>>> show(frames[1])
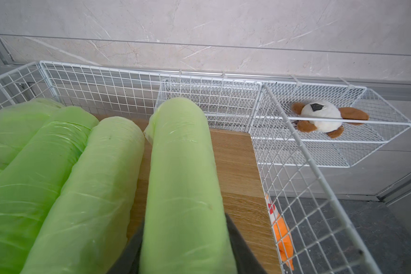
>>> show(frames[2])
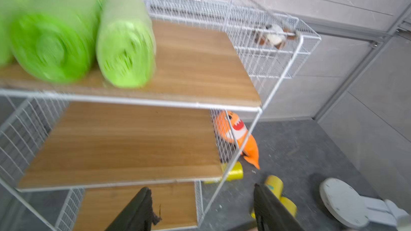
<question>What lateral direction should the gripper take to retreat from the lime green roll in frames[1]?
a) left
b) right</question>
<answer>b)</answer>
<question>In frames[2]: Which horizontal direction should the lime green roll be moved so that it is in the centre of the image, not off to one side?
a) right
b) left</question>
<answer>a)</answer>
